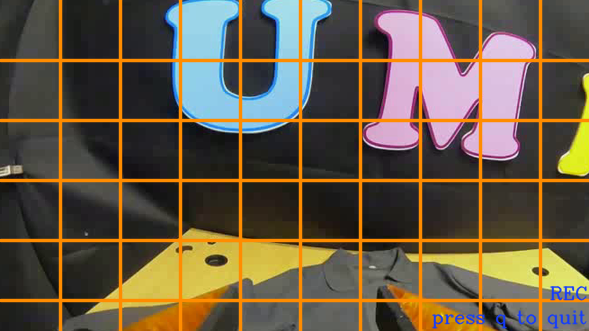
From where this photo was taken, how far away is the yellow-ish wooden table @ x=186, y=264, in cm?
61.4 centimeters.
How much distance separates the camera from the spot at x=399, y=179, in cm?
58.0 centimeters.
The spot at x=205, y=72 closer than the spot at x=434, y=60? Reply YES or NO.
NO.
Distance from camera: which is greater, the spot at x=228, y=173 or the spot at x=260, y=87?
The spot at x=228, y=173.
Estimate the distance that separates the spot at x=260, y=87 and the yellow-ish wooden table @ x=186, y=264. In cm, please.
48.5 centimeters.
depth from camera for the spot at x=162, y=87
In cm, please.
56.9 centimeters.
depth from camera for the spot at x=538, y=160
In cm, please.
49.6 centimeters.
